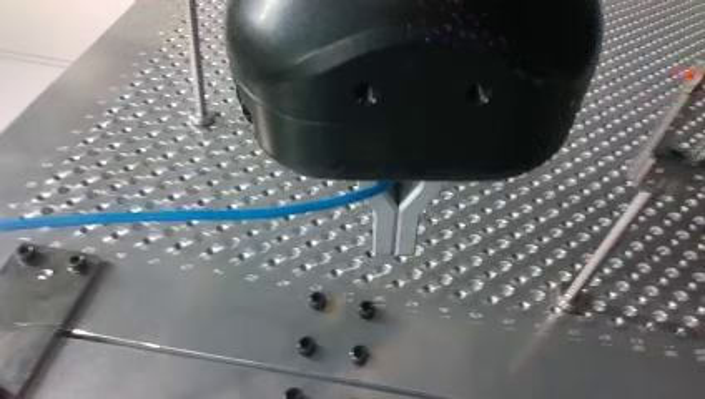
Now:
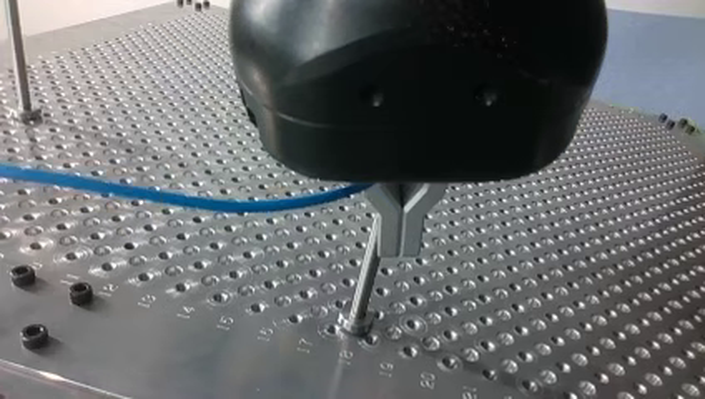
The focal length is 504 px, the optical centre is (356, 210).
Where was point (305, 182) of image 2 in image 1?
hidden
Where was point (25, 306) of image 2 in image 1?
[335, 327]
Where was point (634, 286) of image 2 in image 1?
out of view
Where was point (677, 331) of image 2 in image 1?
out of view
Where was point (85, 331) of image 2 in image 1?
[388, 342]
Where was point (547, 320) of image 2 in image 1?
out of view
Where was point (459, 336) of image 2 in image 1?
[647, 301]
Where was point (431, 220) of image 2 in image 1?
[582, 180]
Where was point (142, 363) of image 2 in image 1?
[441, 363]
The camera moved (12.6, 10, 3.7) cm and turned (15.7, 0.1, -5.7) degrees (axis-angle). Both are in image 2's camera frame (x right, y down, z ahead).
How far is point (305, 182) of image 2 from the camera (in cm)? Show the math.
In image 1: hidden, so can't triangulate
Depth by eye ≈ 38.1 cm
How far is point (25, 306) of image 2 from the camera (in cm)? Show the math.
In image 1: (335, 327)
Lens distortion: small
With the camera's turn undone = (335, 327) rotated by (-15.7, -0.1, 5.7) degrees = (312, 483)
Parallax in x = 312 - 25 = 287 px
Pixels from centre = 312 - 356 = -44 px
Depth = (focal length * move right - pixels from centre * move ahead) / parallax = (504 * 12.6 - (-44) * 3.7) / 287 = (6350.4 - (-162.8)) / 287 = 6513.2 / 287 = 22.7 cm
